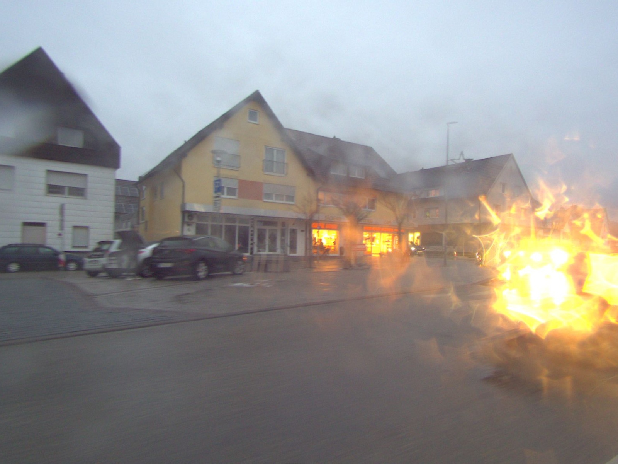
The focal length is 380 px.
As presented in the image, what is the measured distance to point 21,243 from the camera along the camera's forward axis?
2207 cm

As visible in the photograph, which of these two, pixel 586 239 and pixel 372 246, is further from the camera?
pixel 586 239

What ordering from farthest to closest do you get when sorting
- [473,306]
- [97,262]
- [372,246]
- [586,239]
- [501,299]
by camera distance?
[586,239] > [372,246] > [97,262] > [501,299] > [473,306]

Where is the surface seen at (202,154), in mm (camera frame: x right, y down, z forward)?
(-7631, -5287, 27019)

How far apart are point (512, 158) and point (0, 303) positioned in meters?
53.9

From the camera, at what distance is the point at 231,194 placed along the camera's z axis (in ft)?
93.1

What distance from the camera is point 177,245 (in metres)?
11.7

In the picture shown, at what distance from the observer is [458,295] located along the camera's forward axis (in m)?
9.42

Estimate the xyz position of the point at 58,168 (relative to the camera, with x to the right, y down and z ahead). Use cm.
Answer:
(-1554, -376, 2308)

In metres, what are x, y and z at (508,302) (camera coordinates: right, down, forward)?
(4.53, 1.54, 8.79)

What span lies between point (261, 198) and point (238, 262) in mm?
15712

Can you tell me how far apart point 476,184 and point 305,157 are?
2677 cm

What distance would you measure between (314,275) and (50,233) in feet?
61.0

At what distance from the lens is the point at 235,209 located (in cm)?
2722

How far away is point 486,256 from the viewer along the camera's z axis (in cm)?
3141

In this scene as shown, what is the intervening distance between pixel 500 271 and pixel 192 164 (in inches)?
797

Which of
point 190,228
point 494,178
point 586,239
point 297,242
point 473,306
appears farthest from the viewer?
point 586,239

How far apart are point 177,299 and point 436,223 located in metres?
48.2

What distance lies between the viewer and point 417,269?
16.2 meters

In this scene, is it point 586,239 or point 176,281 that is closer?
point 176,281

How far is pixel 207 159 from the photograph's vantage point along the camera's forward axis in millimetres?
27265

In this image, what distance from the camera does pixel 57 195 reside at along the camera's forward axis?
75.1 feet

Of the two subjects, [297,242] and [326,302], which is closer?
[326,302]
